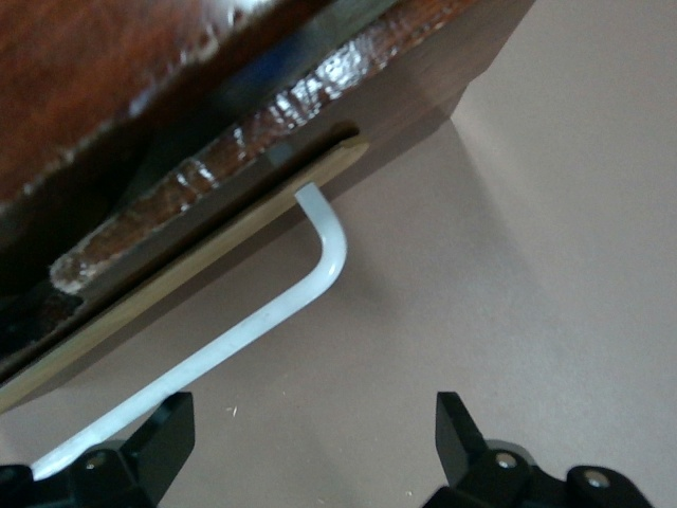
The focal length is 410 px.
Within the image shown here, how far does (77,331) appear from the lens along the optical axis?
0.145 meters

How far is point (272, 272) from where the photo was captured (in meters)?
0.287

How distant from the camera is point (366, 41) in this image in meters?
0.087

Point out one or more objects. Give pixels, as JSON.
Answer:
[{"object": "white handle", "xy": [270, 318]}]

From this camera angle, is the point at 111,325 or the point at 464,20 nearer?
the point at 464,20

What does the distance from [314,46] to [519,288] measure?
23.2cm

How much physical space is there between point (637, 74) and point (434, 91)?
19.8cm

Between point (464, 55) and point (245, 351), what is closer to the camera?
point (464, 55)

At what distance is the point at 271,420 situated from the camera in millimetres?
290

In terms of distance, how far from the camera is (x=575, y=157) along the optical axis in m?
0.263

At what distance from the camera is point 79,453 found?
0.489 feet

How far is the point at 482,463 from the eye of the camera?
107 mm

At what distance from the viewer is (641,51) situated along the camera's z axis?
257mm

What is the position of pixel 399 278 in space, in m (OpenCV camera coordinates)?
(0.039, 0.014, 0.278)

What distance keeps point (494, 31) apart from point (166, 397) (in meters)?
0.157

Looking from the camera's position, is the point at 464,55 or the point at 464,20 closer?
the point at 464,20

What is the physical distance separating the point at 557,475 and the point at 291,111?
0.972 feet

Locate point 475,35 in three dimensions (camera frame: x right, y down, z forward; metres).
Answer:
(0.036, -0.060, 0.110)
